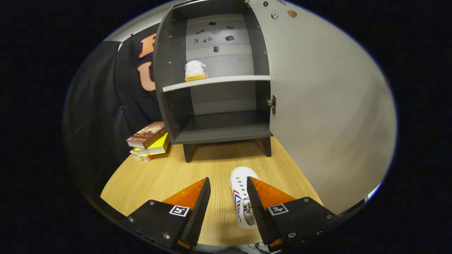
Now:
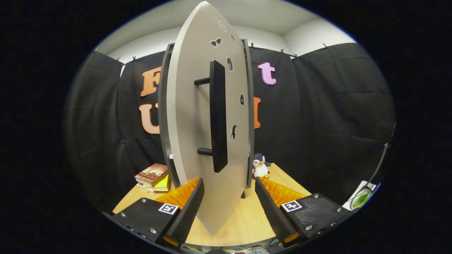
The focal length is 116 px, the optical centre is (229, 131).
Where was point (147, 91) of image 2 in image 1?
[146, 52]
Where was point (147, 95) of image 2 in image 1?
[146, 55]
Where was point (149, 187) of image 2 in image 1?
[142, 150]
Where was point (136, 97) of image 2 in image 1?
[134, 61]
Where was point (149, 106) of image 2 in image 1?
[149, 63]
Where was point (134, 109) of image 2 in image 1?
[132, 72]
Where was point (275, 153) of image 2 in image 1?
hidden
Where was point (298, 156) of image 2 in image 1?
hidden
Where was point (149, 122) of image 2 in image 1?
[148, 80]
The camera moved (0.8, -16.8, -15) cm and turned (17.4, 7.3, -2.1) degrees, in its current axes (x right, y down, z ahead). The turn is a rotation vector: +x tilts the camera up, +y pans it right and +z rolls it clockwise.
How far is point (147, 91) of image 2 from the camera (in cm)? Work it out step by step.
Same point in image 1: (146, 52)
Lens distortion: too large to triangulate
Depth by eye ≈ 71.9 cm
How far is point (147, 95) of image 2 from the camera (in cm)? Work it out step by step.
Same point in image 1: (146, 55)
Lens distortion: too large to triangulate
Depth by eye ≈ 72.3 cm
